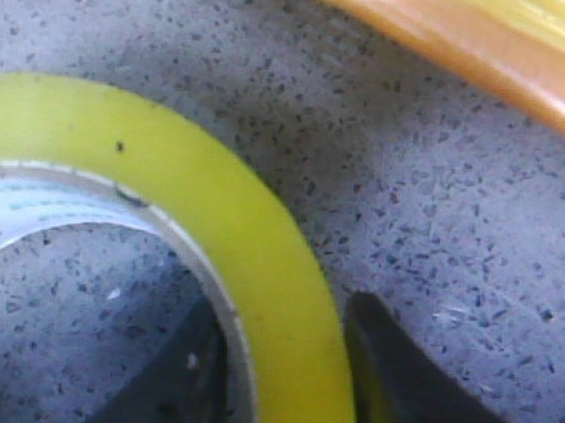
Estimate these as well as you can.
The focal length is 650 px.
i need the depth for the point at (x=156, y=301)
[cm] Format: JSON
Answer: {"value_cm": 14.9}
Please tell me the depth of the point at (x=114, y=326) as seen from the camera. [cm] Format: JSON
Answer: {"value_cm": 14.9}
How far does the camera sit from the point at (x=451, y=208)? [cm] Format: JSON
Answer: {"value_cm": 14.8}
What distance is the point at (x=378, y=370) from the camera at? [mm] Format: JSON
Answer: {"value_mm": 90}
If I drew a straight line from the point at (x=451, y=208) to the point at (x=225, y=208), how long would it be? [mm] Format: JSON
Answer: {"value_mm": 67}
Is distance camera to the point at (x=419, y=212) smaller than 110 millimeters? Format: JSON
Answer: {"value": false}
